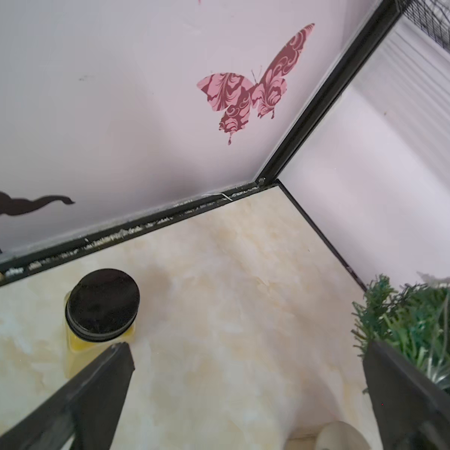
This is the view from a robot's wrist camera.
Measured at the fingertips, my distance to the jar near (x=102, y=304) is 11.5 centimetres.
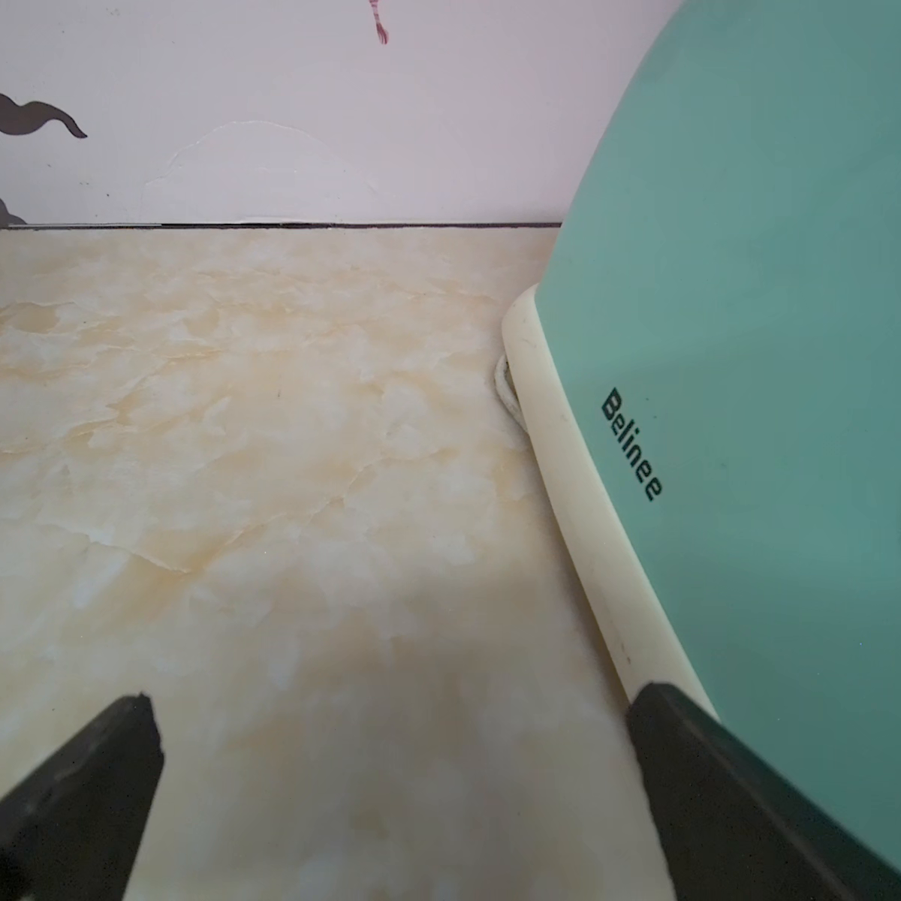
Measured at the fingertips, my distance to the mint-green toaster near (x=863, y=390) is 12.5 centimetres.
